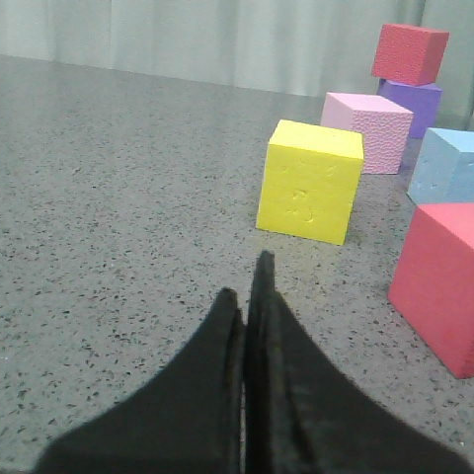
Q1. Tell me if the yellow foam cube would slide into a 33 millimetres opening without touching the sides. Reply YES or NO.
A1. NO.

